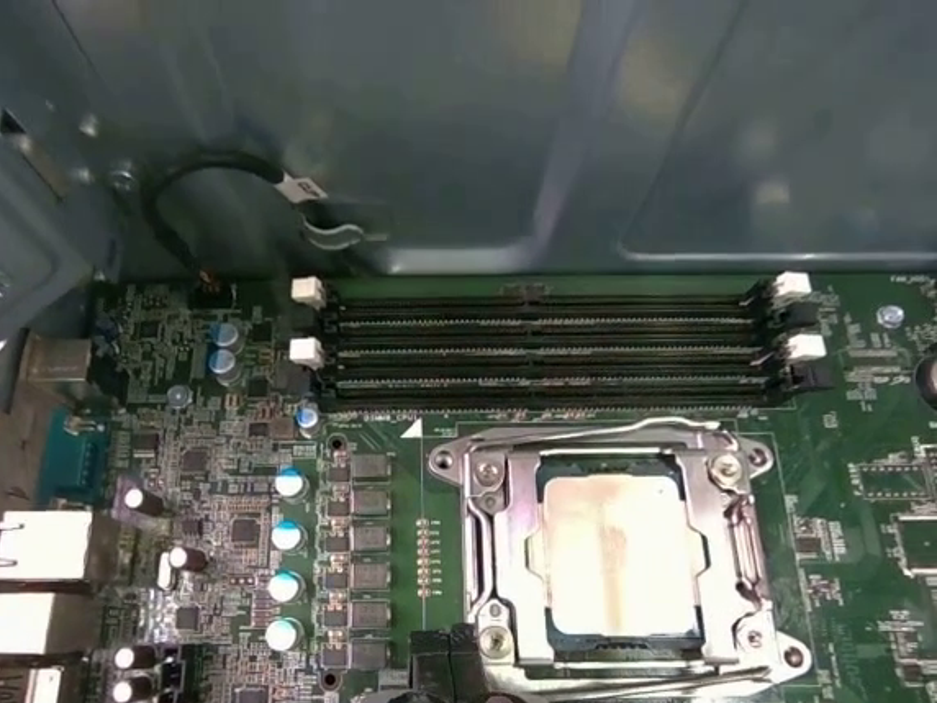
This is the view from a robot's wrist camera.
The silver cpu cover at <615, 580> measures 0.083 m across.
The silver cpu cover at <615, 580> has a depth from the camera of 0.175 m.
